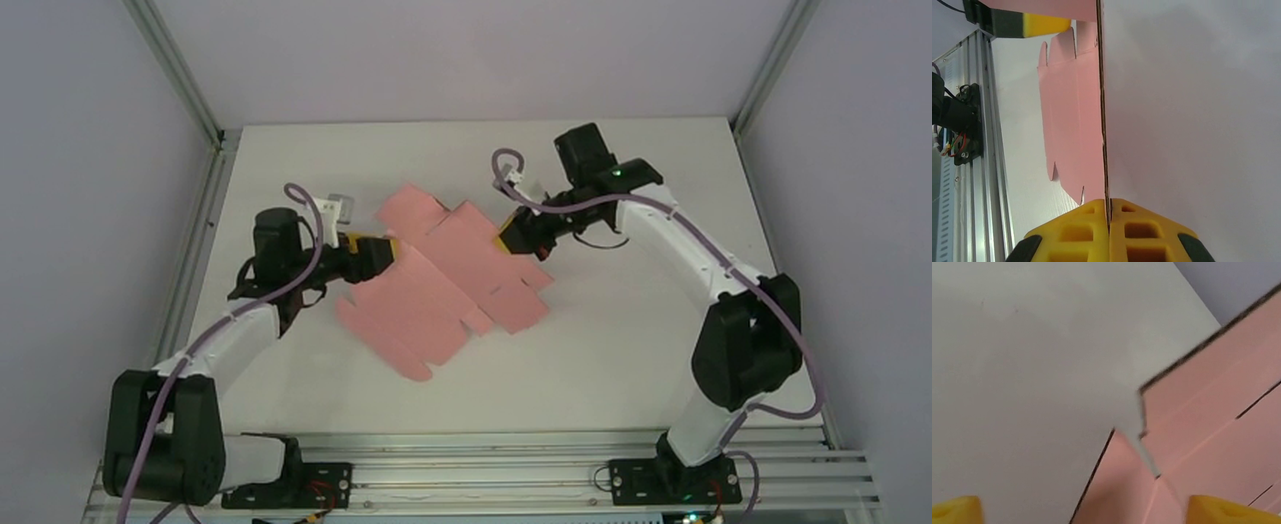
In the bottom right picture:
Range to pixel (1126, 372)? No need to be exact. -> I'd estimate 17 inches.
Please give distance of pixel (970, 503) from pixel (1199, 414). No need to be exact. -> They're about 3 inches apart.
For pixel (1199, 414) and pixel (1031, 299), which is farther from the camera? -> Pixel (1031, 299) is farther.
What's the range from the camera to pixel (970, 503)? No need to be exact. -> Depth: 3 inches.
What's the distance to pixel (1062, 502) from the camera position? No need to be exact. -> About 11 inches from the camera.
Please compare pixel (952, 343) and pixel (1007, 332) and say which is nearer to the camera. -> Pixel (952, 343) is nearer.
